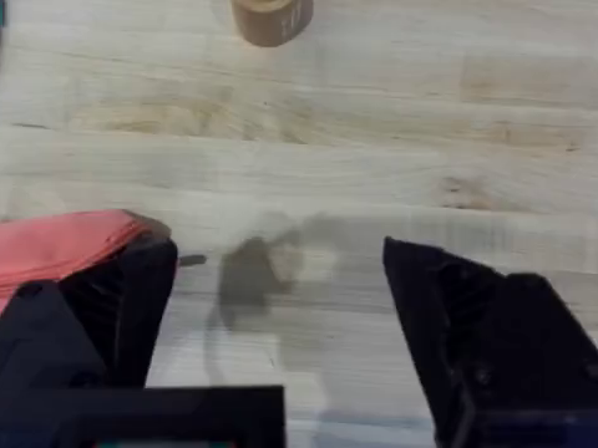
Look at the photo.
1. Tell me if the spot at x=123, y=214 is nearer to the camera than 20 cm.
no
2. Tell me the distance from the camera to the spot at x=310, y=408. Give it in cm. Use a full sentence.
From the lens, the spot at x=310, y=408 is about 36.9 cm away.
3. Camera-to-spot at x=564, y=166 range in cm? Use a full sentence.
In camera coordinates, the spot at x=564, y=166 has a depth of 39.2 cm.
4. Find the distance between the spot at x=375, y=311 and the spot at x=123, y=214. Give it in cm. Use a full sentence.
The spot at x=375, y=311 and the spot at x=123, y=214 sit about 21.4 cm from each other.
